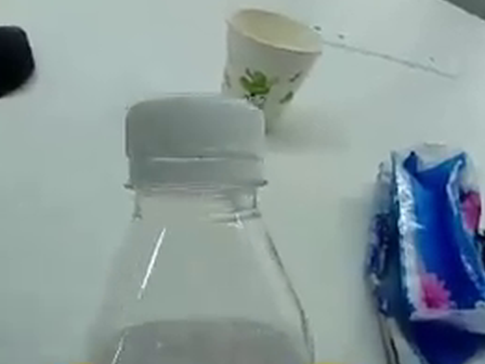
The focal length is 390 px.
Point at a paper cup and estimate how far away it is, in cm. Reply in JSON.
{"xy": [272, 58], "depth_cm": 26.1}
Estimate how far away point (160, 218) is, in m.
0.081
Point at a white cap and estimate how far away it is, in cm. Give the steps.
Location: (207, 138)
Edge pixels: (126, 143), (262, 138)
Size in the image = sqrt((262 - 126)**2 + (143 - 138)**2) = 136 px
Actual size ~ 2.8 cm
Distance from the camera = focal length * actual size / size in the image = 390 * 2.8 / 136 = 8.0 cm
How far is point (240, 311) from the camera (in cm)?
7.6
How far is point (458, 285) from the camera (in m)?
0.207
